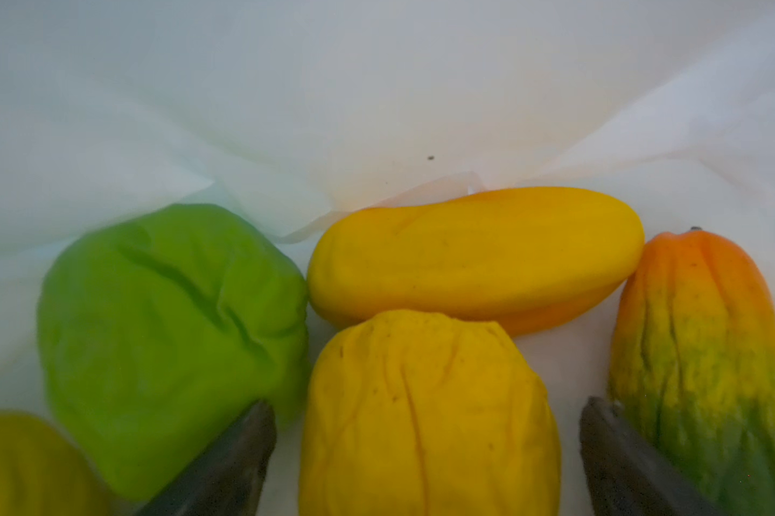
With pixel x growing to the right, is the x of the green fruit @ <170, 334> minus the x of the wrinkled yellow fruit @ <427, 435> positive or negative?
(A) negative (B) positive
(A) negative
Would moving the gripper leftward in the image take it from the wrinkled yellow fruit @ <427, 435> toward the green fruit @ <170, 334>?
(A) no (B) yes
(B) yes
